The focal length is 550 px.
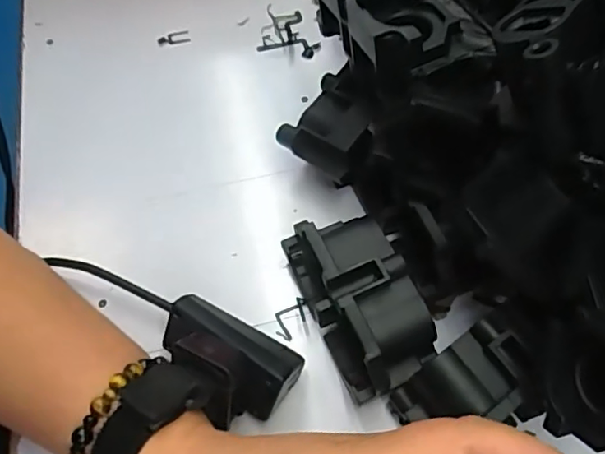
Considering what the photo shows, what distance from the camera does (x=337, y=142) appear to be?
314mm

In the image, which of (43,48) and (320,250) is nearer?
(320,250)

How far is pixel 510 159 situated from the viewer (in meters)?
0.239

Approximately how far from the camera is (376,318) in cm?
26.9

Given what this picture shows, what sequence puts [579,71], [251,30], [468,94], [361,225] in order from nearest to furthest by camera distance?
[579,71] → [468,94] → [361,225] → [251,30]

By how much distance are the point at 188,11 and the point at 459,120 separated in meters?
0.283

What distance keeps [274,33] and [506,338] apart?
0.294m

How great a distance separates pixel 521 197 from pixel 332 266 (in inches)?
3.77

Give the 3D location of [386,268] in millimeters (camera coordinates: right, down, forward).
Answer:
(42, 21, 275)

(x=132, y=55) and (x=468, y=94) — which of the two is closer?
(x=468, y=94)

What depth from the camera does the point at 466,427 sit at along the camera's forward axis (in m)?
0.196

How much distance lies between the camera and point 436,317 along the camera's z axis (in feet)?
1.012

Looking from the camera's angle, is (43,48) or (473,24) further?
(43,48)

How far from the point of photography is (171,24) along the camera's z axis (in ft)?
1.447

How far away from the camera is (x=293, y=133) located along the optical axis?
13.13 inches

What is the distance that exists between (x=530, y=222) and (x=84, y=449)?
0.684 feet

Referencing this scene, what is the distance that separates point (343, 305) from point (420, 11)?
0.531 feet

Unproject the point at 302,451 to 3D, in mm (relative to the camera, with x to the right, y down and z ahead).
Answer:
(0, 86, 211)

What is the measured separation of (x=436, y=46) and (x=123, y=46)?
0.277 m

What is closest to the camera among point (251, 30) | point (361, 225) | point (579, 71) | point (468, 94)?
point (579, 71)

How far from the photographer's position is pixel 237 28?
439 mm

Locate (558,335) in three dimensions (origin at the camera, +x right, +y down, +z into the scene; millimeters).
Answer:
(104, 44, 218)

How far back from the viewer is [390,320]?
269 mm
